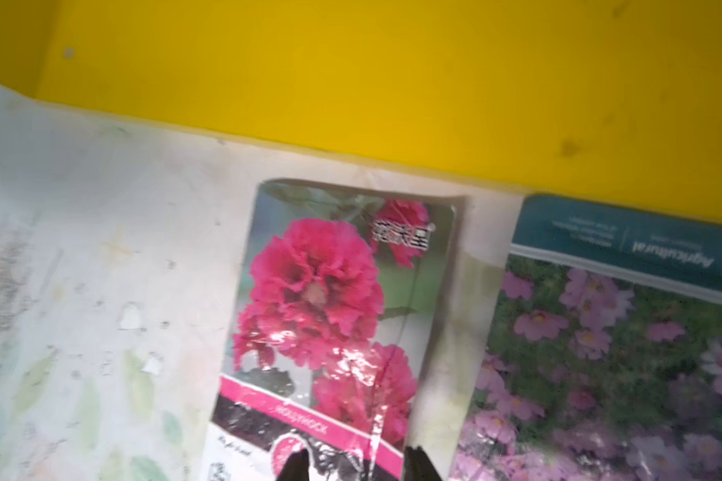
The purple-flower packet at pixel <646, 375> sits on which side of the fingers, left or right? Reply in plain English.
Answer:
Horizontally, the purple-flower packet at pixel <646, 375> is offset from the gripper to the right.
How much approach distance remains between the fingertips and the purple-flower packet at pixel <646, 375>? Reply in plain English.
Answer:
The approach-axis offset between the TCP and the purple-flower packet at pixel <646, 375> is 1.3 inches.
